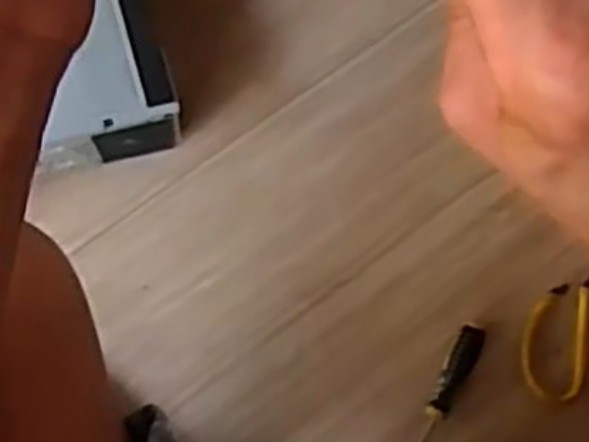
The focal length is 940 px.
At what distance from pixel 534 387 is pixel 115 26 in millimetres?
417

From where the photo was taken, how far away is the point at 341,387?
2.448 ft

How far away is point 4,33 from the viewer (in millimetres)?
211

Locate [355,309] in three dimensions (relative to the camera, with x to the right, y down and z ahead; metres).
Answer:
(0.049, 0.071, 0.752)

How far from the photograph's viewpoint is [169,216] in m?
0.731

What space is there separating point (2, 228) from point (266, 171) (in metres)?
0.513

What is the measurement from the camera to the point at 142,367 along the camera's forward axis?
722 mm

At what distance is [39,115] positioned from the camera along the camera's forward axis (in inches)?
9.27

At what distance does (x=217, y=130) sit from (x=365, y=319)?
0.187 metres

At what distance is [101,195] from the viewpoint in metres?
0.716

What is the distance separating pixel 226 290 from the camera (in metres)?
0.743

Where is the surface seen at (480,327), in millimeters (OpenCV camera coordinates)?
(146, 84, 731)

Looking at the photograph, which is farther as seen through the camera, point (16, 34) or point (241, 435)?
point (241, 435)

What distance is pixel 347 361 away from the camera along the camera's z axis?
749 mm

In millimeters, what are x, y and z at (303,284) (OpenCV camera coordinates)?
(7, 51, 753)

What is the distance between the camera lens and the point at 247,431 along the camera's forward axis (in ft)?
2.416

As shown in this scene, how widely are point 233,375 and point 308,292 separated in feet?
0.288

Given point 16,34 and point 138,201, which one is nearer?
point 16,34

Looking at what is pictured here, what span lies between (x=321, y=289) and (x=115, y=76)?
232mm
